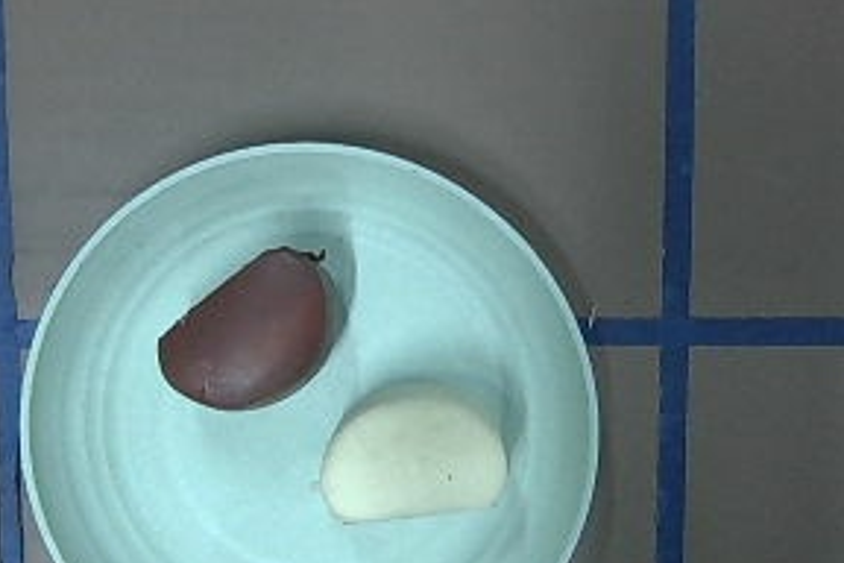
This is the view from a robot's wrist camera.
If this photo were rotated 180 degrees, which side of the white bun at [414, 458] would the brown bun at [253, 335] be on: right or left?
A) left B) right
Answer: B
If x runs from the photo's left edge rightward, is the brown bun at [253, 335]'s x minus the white bun at [414, 458]'s x negative?
A) yes B) no
Answer: A
Suppose you tipped the photo onto its side so its top edge faced right. Which of the brown bun at [253, 335] or the white bun at [414, 458] would sit nearer the right edge?
A) the white bun B) the brown bun
Answer: B
